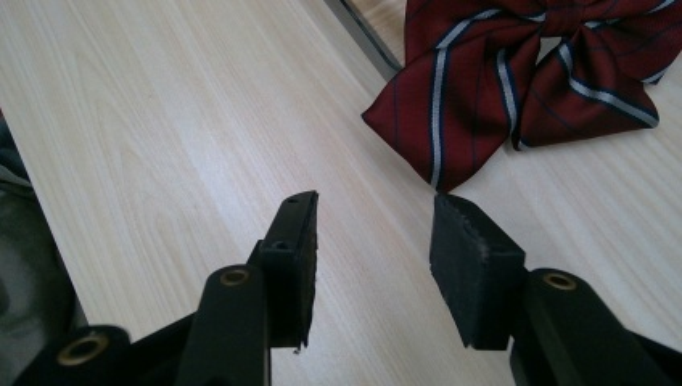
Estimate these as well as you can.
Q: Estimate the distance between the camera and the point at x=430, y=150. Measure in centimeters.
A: 17.0 centimetres
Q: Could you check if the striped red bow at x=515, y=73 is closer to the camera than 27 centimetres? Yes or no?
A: yes
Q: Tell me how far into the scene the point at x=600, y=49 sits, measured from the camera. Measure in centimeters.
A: 15.2 centimetres
